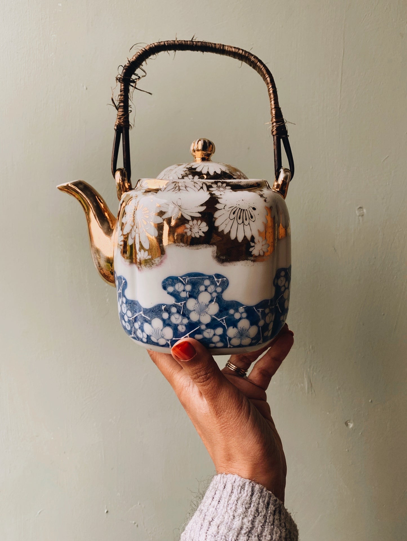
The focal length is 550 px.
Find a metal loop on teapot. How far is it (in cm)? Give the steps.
Pixel: (199, 48)
Edges: (119, 93), (277, 99)
Span in the image = √((277 - 119)² + (99 - 93)²) = 158 px
True span ≈ 11.4 cm
Distance from the camera = focal length · true span / span in the image = 550 · 11.4 / 158 = 39.7 cm
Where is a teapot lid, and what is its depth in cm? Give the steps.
Pixel: (201, 166)
Edges: (160, 172), (242, 172)
Span in the image = 242 - 160 = 82 px
True span ≈ 5.8 cm
Distance from the camera = focal length · true span / span in the image = 550 · 5.8 / 82 = 38.9 cm
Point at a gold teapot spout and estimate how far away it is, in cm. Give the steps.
Pixel: (96, 226)
Edges: (81, 180), (113, 285)
Span in the image = √((113 - 81)² + (285 - 180)²) = 110 px
True span ≈ 8.2 cm
Distance from the camera = focal length · true span / span in the image = 550 · 8.2 / 110 = 41.0 cm
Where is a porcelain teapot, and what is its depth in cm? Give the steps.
Pixel: (194, 237)
Edges: (170, 42), (213, 354)
Span in the image = √((213 - 170)² + (354 - 42)²) = 315 px
True span ≈ 20.9 cm
Distance from the camera = focal length · true span / span in the image = 550 · 20.9 / 315 = 36.5 cm
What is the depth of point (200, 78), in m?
0.49
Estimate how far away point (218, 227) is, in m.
0.35
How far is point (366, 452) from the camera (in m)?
0.53
